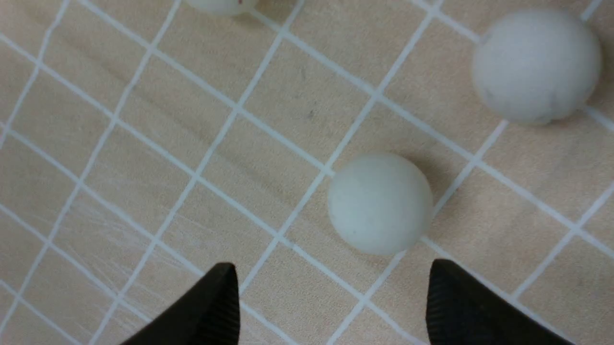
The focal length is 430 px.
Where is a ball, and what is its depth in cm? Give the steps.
Position in the image: (380, 197)
Opposite edges: (327, 204), (432, 204)
Apparent span = 432 - 327 = 105 px
Real span ≈ 3.8 cm
Distance from the camera = focal length × real span / apparent span = 430 × 3.8 / 105 = 15.6 cm
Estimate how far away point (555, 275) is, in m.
0.18
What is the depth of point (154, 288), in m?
0.22
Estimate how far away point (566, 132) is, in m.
0.17
